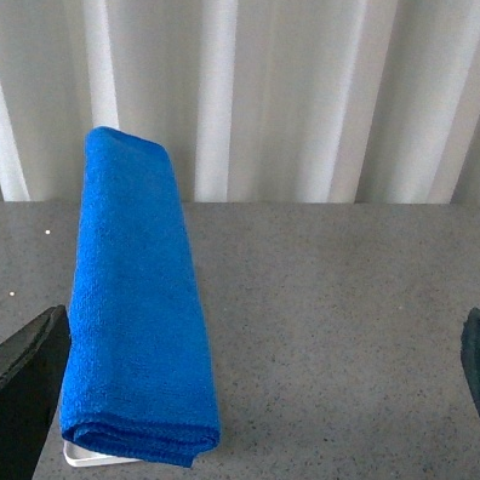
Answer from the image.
In its own camera frame, must the tool tip rise or drop to point straight at the blue fuzzy towel at (140, 400)? Answer: down
What is the projected distance from the fingertips to the blue fuzzy towel at (140, 400) along the approach direction? No need to be exact. Answer: approximately 10 cm
How much left-right adjustment before the fingers are lined up with the blue fuzzy towel at (140, 400)? No need to be exact. Answer: 5 cm left
